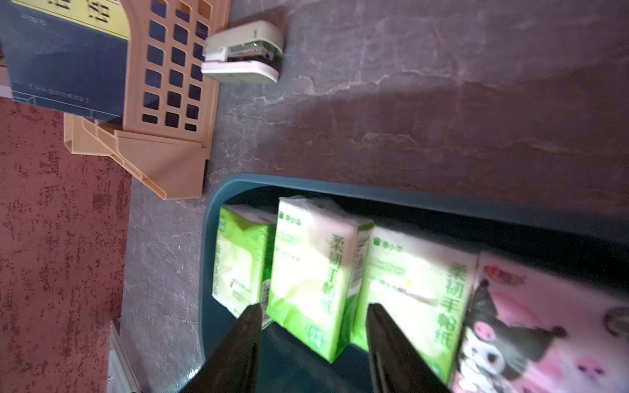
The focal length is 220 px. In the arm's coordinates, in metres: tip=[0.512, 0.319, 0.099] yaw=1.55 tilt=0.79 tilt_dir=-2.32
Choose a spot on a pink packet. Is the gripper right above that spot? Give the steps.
Pink packet: at (544, 337)
Where the gripper would land: (336, 300)
Offset right in the image ≈ 0.078 m
Offset up in the image ≈ -0.001 m
Image right, in the arm's axes = (cos(yaw), sin(yaw)) = (cos(1.55), sin(1.55)) = (0.021, 1.000)
Image up, in the arm's axes = (-sin(yaw), cos(yaw)) = (-1.000, 0.021)
Move = offset right × image right + offset up × image up = 0.078 × (0.021, 1.000) + (-0.001) × (-1.000, 0.021) = (0.003, 0.078) m
Goal = tip + move = (0.512, 0.319) + (0.003, 0.078) = (0.515, 0.397) m
Length of the move = √(0.003² + 0.078²) = 0.078 m
Lined up (within 0.02 m)? 0.078 ≥ 0.02, so no
